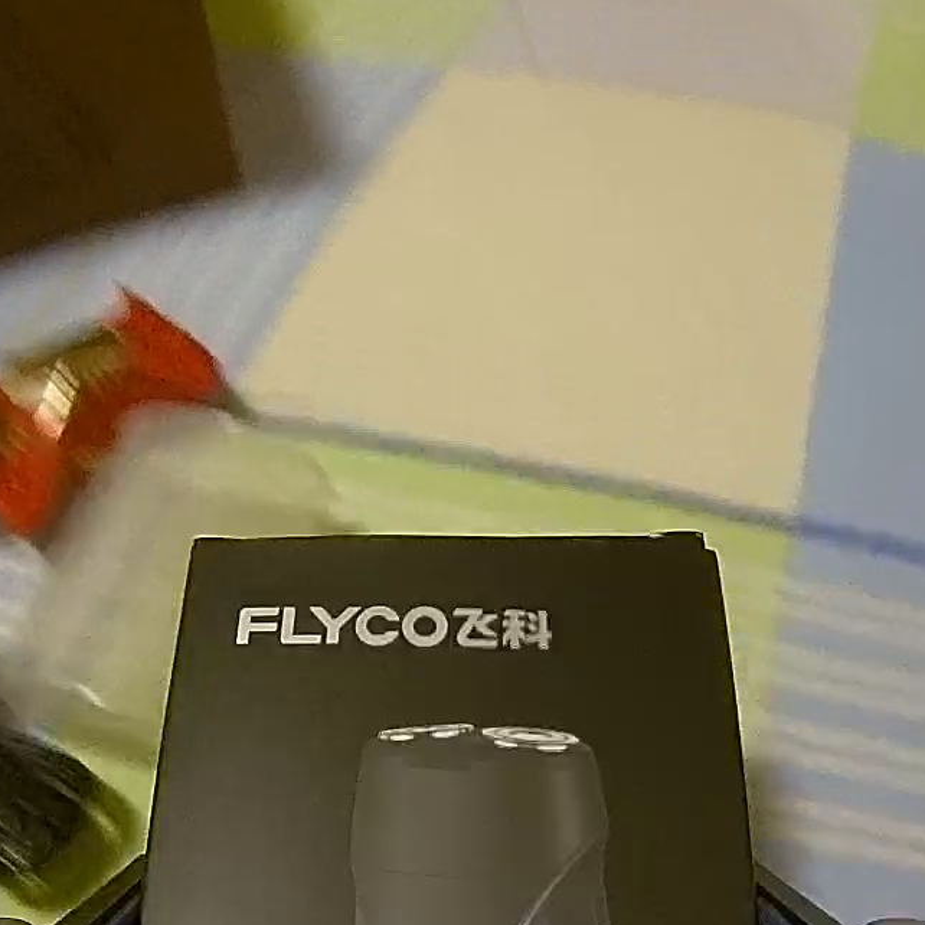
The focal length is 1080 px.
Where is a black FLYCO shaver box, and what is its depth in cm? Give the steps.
Location: (451, 869)
Opposite edges: (149, 865), (750, 858)
Size in pixels = √((750 − 149)² + (865 − 858)²) = 601 px
True size ≈ 6.9 cm
Distance from the camera = focal length × true size ÷ size in pixels = 1080 × 6.9 ÷ 601 = 12.4 cm
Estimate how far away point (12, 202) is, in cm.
30.0
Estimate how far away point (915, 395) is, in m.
0.266
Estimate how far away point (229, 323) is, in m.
0.295
